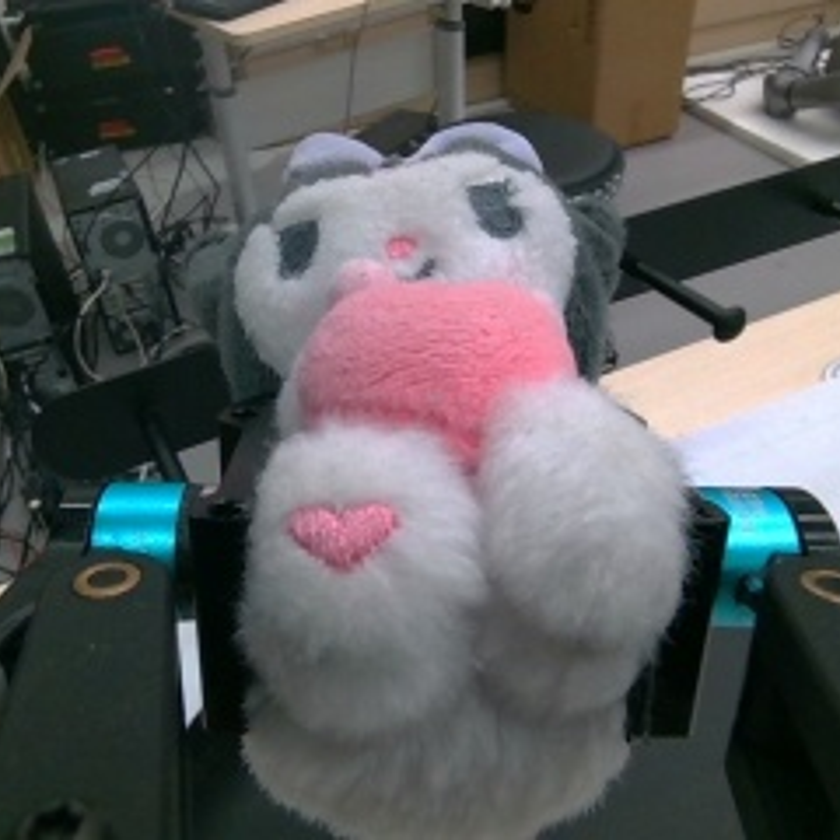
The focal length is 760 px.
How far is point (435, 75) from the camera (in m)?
1.84
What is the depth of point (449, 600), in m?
0.06
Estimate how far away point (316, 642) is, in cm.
6.0
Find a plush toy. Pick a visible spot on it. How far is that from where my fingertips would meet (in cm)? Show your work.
Where the fingertips would meet: at (415, 470), depth ≈ 11.4 cm
Plush toy: at (460, 586), depth ≈ 6.1 cm
Forward = object depth − fingertip depth = 6.1 − 11.4 = -5.3 cm
Right of the fingertips ≈ -0.1 cm
Down from the fingertips ≈ 0.6 cm
Total distance = √(forward² + right² + down²) = √((-5.3)² + (-0.1)² + 0.6²) = 5.3 cm
